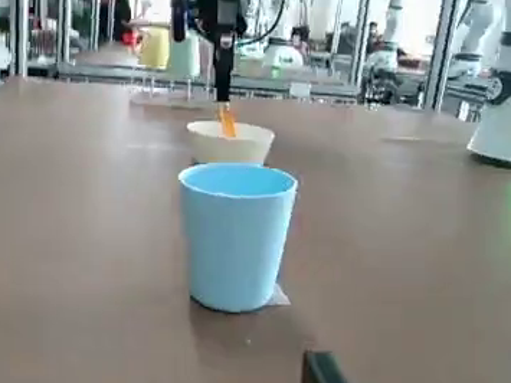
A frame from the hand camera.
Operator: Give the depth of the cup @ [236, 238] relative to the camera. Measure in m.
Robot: About 0.340 m.
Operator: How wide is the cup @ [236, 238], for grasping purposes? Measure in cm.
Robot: About 6.5 cm.
